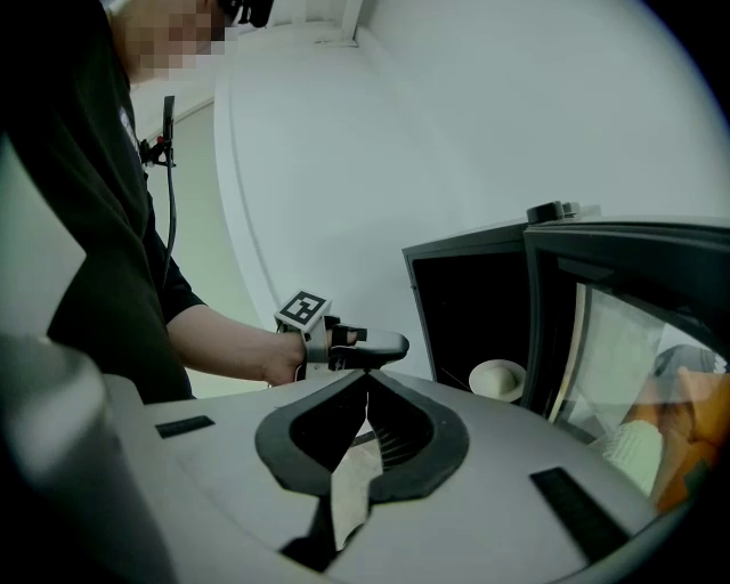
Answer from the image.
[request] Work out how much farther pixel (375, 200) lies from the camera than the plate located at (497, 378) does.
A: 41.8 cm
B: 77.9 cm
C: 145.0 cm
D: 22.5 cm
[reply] A: 41.8 cm
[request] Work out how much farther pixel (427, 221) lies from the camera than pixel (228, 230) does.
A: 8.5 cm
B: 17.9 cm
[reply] B: 17.9 cm
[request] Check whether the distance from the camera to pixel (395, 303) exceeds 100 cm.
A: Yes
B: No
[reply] B: No
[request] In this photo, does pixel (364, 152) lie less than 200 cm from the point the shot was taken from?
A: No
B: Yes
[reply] B: Yes
